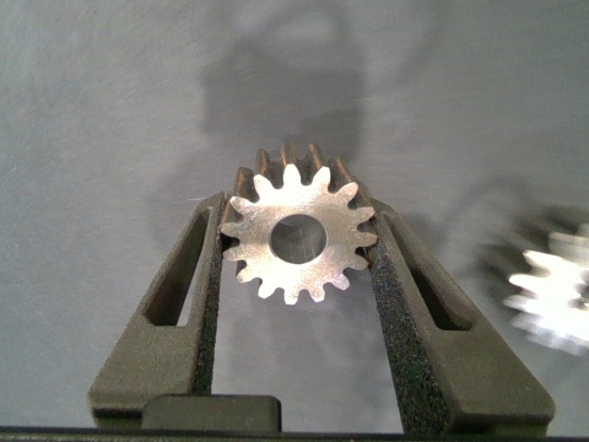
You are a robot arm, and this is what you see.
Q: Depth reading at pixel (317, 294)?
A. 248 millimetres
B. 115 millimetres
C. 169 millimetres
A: B.
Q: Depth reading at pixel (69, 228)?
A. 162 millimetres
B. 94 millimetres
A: A.
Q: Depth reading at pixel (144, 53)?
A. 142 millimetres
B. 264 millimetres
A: A.
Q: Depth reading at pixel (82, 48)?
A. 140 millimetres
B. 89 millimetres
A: A.
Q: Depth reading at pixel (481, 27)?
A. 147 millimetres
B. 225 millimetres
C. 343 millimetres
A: A.
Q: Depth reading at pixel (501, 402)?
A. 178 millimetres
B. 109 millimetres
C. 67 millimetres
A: C.
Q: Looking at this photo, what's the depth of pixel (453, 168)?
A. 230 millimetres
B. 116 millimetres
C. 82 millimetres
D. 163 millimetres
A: D.
